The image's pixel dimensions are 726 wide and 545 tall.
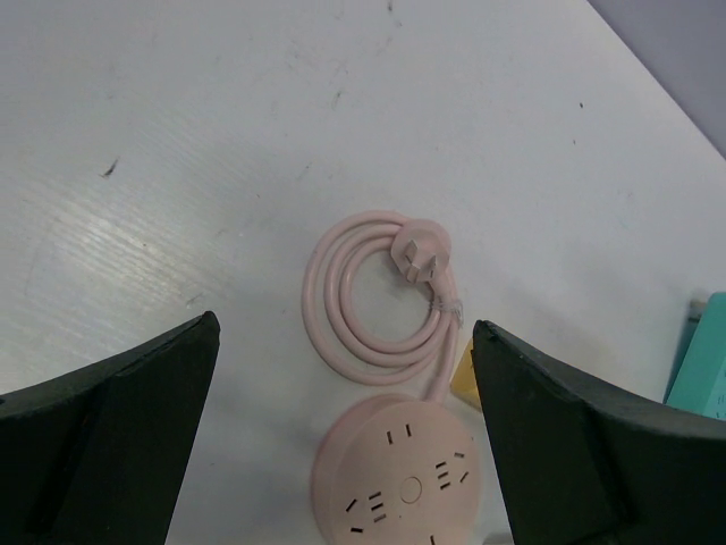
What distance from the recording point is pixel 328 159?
28.2 centimetres

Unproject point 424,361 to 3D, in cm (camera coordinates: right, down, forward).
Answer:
(4.2, 5.6, 29.1)

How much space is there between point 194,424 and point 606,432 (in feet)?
0.361

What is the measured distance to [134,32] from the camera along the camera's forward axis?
0.787ft

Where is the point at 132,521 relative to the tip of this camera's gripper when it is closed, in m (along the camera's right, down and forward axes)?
(-0.044, 0.036, -0.053)

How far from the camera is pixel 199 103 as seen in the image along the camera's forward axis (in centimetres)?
25.1

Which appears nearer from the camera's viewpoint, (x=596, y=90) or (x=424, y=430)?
(x=424, y=430)

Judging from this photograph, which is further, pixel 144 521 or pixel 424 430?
pixel 424 430

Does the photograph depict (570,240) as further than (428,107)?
Yes

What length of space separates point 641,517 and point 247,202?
234 millimetres

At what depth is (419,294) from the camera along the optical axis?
11.84 inches

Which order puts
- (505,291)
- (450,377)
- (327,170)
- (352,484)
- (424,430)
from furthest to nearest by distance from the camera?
(505,291)
(450,377)
(327,170)
(424,430)
(352,484)

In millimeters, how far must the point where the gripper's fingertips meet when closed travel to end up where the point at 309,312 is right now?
116

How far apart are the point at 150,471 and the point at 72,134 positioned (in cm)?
19.2

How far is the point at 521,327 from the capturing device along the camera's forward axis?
0.338m

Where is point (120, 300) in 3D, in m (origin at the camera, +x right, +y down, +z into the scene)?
(-0.122, 0.013, 0.223)

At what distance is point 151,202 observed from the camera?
0.234 meters

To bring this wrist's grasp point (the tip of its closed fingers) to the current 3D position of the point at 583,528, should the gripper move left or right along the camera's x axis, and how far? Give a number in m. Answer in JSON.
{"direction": "right", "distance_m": 0.044}

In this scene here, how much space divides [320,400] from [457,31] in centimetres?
29.4

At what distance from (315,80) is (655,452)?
28.1 cm

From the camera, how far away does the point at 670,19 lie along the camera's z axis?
0.407 m

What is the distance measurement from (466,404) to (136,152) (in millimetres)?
258

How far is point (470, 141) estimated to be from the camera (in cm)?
33.6

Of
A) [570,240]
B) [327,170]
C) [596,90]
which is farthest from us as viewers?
[596,90]

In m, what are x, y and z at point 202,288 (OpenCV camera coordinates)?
(-0.086, 0.007, 0.241)

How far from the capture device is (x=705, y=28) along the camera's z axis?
0.402 meters

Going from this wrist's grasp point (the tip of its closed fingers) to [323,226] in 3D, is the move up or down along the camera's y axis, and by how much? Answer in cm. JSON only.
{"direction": "up", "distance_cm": 4.8}
